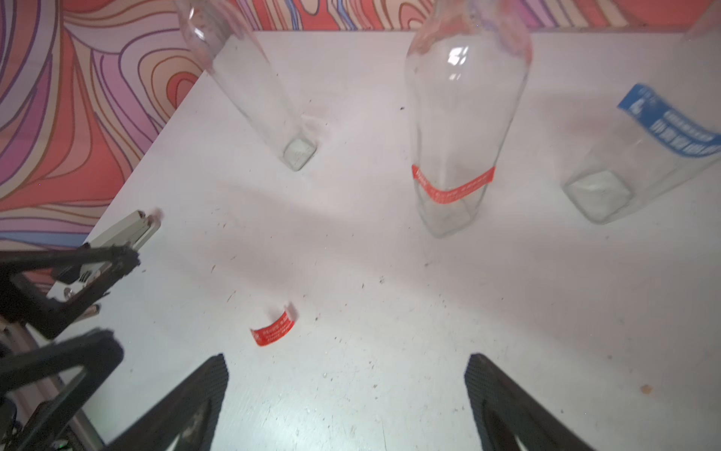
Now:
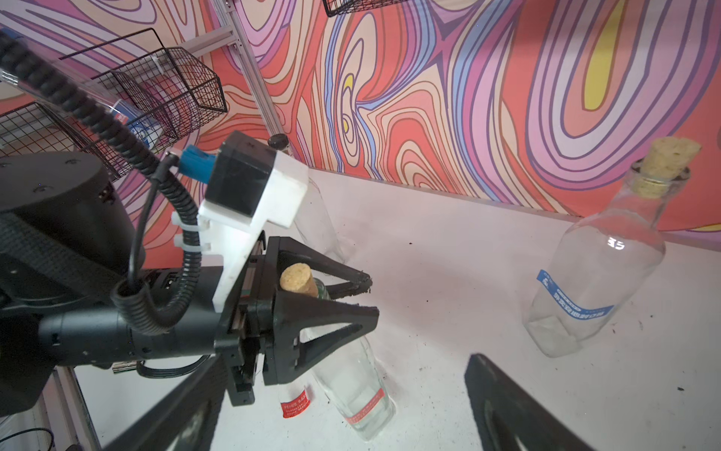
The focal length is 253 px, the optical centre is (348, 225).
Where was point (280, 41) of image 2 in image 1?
out of view
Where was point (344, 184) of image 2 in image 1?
[304, 44]
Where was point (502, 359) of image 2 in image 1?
[532, 237]
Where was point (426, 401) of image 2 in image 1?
[436, 301]
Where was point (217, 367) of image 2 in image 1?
on the gripper
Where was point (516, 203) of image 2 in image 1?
[550, 24]
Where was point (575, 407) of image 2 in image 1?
[631, 281]
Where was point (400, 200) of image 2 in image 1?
[383, 52]
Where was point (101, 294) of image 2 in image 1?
moved
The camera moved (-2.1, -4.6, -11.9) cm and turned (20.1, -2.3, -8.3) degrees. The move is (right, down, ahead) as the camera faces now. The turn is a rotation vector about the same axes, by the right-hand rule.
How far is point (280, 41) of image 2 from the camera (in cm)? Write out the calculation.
Same point in image 1: out of view, so can't triangulate
Depth ≈ 63.3 cm
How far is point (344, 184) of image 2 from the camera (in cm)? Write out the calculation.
Same point in image 1: (304, 44)
Lens distortion: small, but non-square pixels can throw off triangulation
Depth ≈ 73.4 cm
